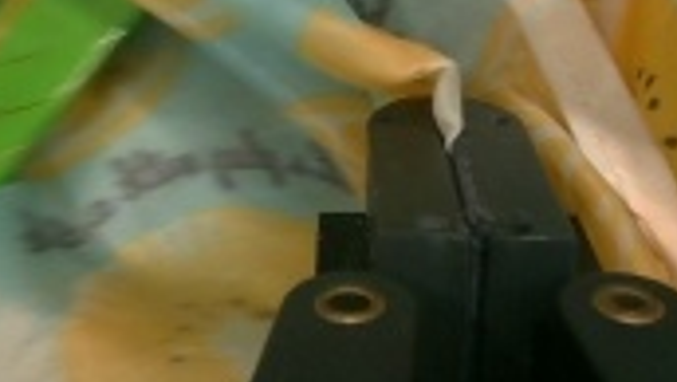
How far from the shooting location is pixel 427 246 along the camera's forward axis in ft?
0.246

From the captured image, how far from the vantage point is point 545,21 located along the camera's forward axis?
0.090m

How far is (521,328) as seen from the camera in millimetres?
78

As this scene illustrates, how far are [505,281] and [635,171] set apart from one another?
2.2 centimetres

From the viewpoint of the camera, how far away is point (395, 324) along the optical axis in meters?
0.067

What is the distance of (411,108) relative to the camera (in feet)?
0.303

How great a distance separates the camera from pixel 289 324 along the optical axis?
0.068m

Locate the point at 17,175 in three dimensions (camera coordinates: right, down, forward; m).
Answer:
(-0.037, -0.002, 0.100)

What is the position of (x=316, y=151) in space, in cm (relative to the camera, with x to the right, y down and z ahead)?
(-0.2, -0.4, 9.2)

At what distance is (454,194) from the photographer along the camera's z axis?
0.262 ft

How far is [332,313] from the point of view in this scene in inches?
2.73

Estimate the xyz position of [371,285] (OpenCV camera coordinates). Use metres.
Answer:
(0.003, 0.008, 0.072)

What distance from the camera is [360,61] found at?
90mm
